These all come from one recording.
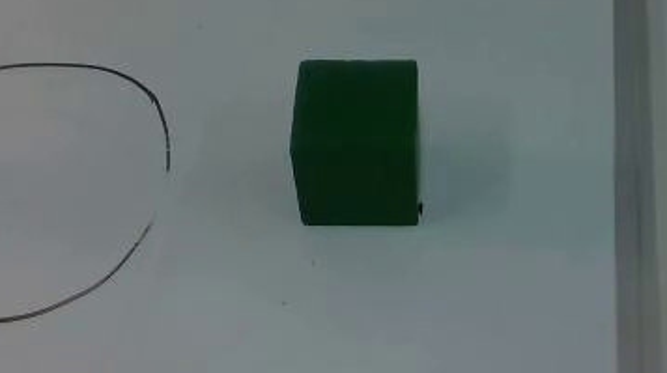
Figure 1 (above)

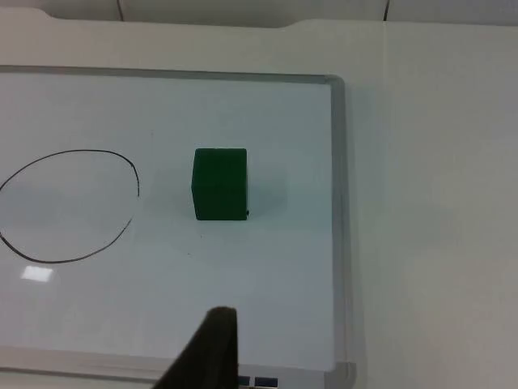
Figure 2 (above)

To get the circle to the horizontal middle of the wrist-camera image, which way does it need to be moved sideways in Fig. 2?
Right

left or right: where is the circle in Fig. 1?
Left

